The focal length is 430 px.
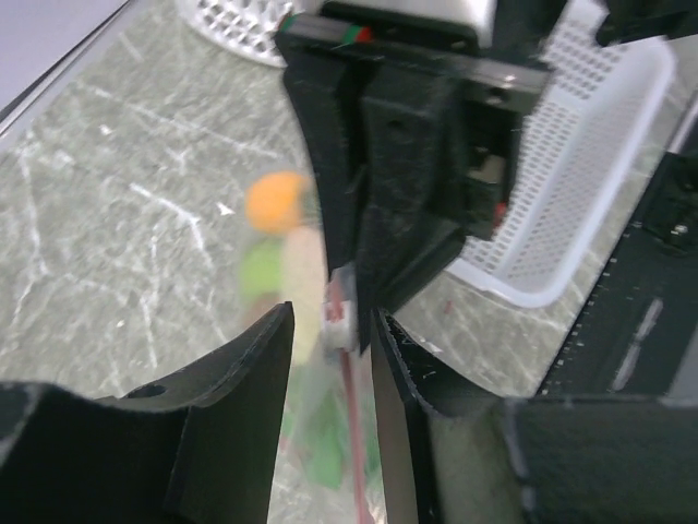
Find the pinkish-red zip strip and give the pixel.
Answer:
(354, 437)

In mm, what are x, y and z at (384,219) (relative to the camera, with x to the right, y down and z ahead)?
(12, -15, 141)

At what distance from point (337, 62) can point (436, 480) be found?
0.11 metres

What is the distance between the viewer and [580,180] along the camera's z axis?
0.47 meters

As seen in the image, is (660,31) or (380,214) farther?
(660,31)

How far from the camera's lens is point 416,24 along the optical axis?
0.11 meters

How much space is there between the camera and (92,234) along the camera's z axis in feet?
1.68

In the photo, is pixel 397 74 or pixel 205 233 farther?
pixel 205 233

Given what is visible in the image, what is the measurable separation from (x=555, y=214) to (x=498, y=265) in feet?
0.28

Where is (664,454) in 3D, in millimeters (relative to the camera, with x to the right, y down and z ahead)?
(23, 14, 31)

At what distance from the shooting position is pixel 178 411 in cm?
5.6

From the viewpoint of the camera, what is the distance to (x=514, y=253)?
0.51 meters

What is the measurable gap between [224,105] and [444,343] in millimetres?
410

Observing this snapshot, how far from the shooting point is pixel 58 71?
1.879ft

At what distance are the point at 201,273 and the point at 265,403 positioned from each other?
0.42 metres

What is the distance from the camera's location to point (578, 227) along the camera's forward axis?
1.361ft

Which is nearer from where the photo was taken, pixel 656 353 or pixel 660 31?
pixel 660 31

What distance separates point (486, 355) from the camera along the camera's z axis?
0.48m
